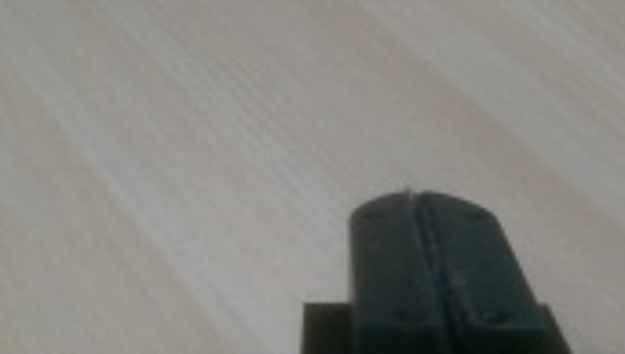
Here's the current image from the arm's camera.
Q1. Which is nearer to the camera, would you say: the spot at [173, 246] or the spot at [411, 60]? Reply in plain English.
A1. That would be the spot at [173, 246].

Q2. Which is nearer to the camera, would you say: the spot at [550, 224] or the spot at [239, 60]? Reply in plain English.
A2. That would be the spot at [550, 224].

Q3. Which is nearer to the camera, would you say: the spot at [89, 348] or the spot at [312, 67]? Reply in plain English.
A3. That would be the spot at [89, 348].

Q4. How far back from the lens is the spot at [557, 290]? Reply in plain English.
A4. Maybe 16.2 centimetres.

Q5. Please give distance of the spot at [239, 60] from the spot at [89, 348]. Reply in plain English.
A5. About 8.1 centimetres apart.

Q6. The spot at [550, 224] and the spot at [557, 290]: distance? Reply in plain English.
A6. 1.6 centimetres

